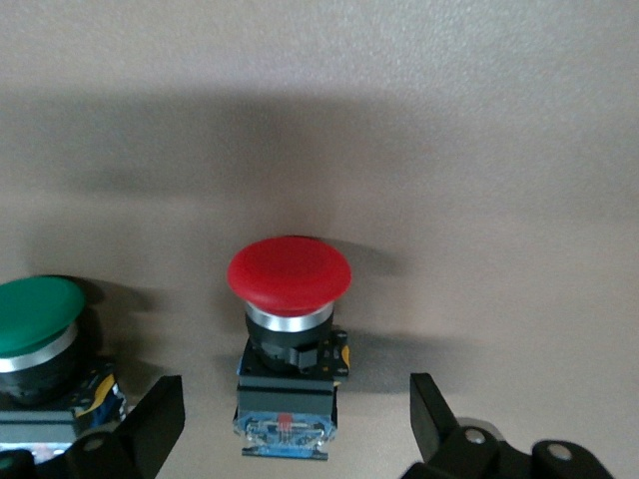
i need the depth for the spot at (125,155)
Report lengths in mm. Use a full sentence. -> The camera sees the spot at (125,155) at a depth of 128 mm.
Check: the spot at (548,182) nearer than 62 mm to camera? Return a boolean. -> false
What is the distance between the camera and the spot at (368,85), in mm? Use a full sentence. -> The distance from the camera to the spot at (368,85) is 118 mm.
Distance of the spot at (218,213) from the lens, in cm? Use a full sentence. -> The spot at (218,213) sits 13.6 cm from the camera.
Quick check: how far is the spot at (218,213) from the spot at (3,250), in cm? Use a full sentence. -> The straight-line distance between the spot at (218,213) and the spot at (3,250) is 8.4 cm.
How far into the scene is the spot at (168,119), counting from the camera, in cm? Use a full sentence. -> The range from the camera to the spot at (168,119) is 12.3 cm.
